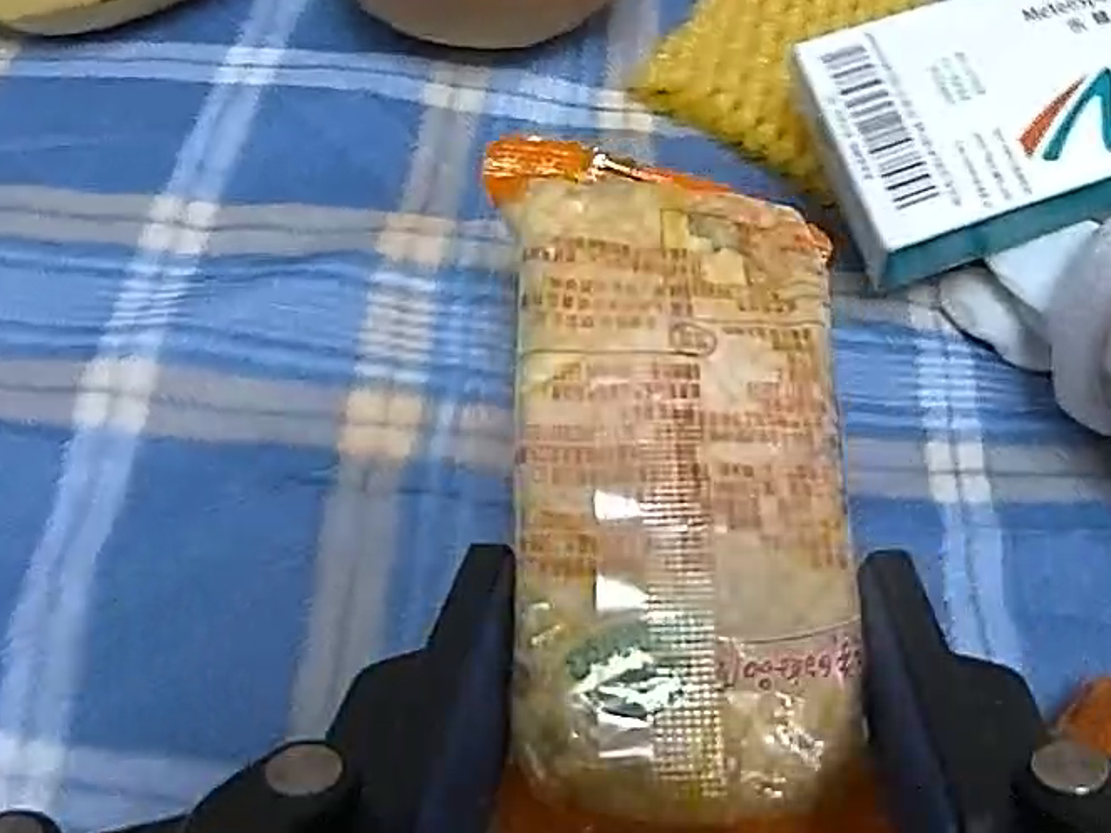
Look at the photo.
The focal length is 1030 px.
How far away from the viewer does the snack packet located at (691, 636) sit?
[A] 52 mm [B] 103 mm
B
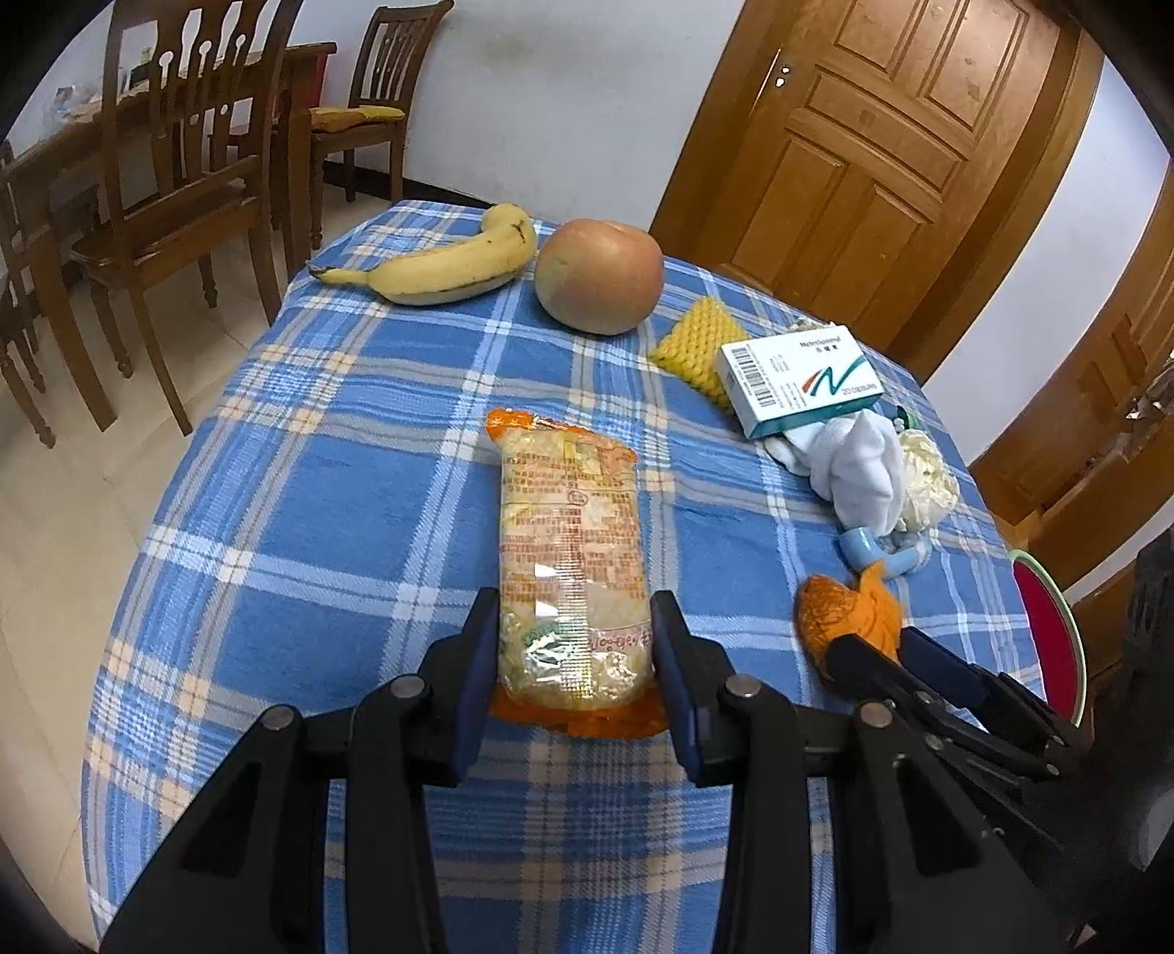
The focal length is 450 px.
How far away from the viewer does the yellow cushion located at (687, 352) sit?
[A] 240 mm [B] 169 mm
A
